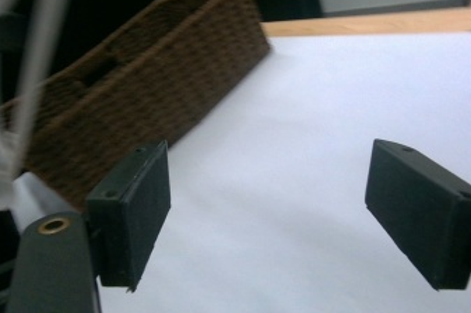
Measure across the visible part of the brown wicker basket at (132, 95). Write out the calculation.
Actual size ≈ 37.8 cm
Edge pixels: (30, 170), (255, 5)
Size in pixels = √((255 - 30)² + (170 - 5)²) = 279 px
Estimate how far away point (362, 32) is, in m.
0.473
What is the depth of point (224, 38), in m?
0.442
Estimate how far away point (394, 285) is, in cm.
19.7
